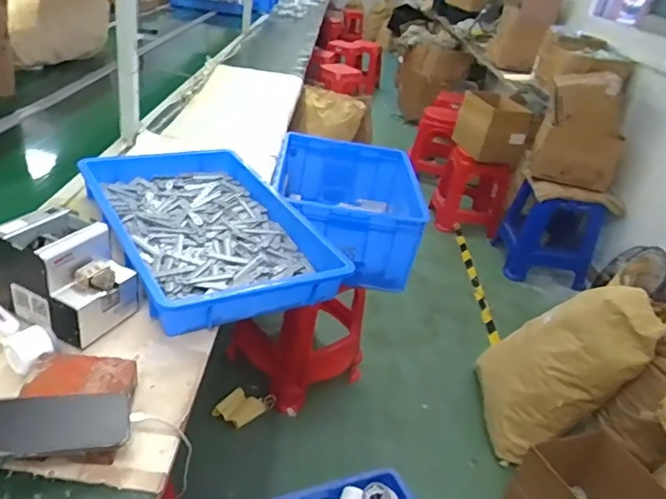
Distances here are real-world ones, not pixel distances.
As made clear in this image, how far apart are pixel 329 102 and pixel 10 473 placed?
2346 millimetres

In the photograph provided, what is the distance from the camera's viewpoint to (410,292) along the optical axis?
2.271 metres

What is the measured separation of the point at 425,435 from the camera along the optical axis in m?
1.753

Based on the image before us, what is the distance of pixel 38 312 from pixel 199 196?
49.1cm

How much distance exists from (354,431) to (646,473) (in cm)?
80.9

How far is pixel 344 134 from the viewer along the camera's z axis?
2.845 metres

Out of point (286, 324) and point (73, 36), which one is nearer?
point (286, 324)

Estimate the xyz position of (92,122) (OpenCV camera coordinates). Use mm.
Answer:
(-1124, -595, 2425)

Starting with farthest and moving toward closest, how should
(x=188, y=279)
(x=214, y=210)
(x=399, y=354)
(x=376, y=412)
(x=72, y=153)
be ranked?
(x=72, y=153)
(x=399, y=354)
(x=376, y=412)
(x=214, y=210)
(x=188, y=279)

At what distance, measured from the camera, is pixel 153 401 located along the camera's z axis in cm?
74.2

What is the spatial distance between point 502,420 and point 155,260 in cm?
123.5

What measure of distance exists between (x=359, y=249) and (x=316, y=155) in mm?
504

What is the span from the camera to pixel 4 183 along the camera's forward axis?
5.815 feet

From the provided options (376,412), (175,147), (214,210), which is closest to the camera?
(214,210)

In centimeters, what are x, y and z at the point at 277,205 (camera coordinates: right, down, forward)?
(-12.4, -9.9, 118.7)

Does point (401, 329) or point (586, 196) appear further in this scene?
point (586, 196)

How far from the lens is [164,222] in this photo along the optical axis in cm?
108.1

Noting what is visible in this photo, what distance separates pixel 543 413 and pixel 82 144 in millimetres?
2229

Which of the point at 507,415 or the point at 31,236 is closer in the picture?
the point at 31,236

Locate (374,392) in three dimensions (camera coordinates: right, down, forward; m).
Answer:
(0.145, 0.509, 1.909)

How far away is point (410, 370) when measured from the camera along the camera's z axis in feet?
6.399

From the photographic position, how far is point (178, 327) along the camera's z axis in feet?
2.772

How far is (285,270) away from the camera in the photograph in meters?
1.025
